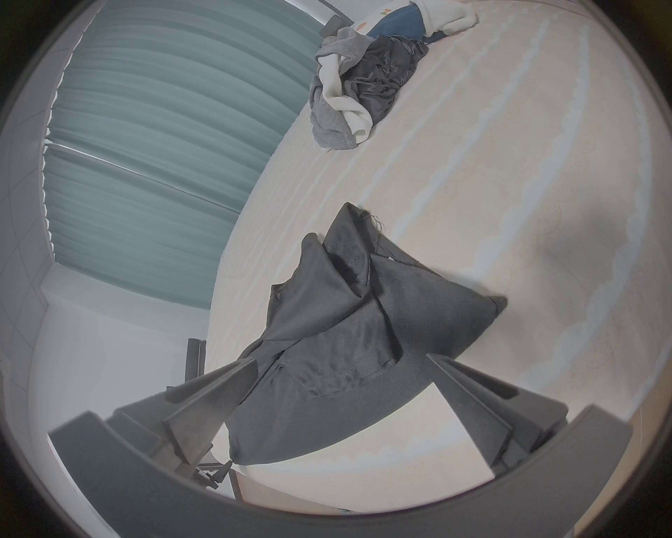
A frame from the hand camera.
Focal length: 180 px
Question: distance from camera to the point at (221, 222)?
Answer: 1.52 m

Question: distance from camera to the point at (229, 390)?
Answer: 0.06 m

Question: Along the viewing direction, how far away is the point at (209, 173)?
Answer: 1.20 m

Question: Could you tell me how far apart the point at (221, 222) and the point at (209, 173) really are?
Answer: 0.47 m

